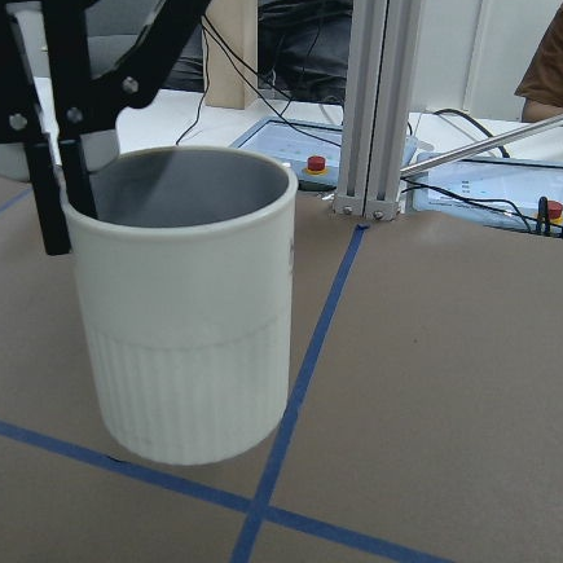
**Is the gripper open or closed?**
The gripper is closed on the rim of a cup.

**Would you mind estimating how wide the cup at x=189, y=331 is (centimeters)? Round it.**
8

**What would a ruler say the cup at x=189, y=331 is, lengthwise (centimeters)? Round it.**
13

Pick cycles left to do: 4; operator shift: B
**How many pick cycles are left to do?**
4 pick cycles

**In the actual world, the cup at x=189, y=331 is how far from the aluminium post at x=377, y=71 (centimeters)? Round it.**
44

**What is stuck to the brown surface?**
Strips of blue tape are stuck on the brown surface.

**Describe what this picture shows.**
A black gripper holds a white cup with a grey inside above a brown surface marked with blue lines, with a metal post, cables and pale blue devices with red buttons behind it.

